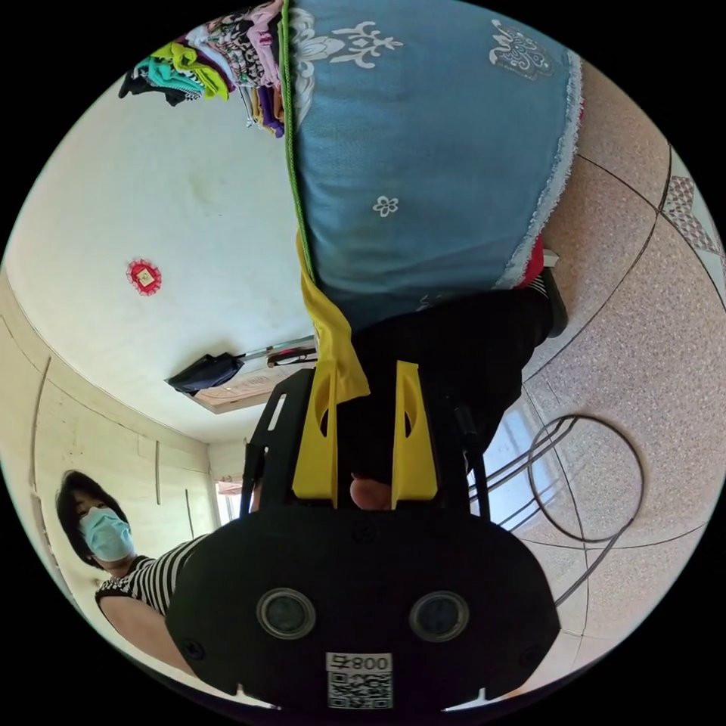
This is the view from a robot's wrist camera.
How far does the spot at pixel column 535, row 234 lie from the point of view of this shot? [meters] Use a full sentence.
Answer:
In camera coordinates, the spot at pixel column 535, row 234 has a depth of 0.273 meters.
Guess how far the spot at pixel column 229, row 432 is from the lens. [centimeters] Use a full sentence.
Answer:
Relative to the camera, the spot at pixel column 229, row 432 sits at a depth of 366.3 centimeters.
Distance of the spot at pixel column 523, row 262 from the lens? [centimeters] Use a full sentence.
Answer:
The range from the camera to the spot at pixel column 523, row 262 is 34.4 centimeters.
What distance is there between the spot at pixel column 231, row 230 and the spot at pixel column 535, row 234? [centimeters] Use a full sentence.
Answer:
Taking depth into account, the spot at pixel column 231, row 230 and the spot at pixel column 535, row 234 are 164.4 centimeters apart.
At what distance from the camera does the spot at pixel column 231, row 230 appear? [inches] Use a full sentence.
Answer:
The z-distance from the camera to the spot at pixel column 231, row 230 is 42.8 inches.
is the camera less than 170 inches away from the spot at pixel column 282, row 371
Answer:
yes
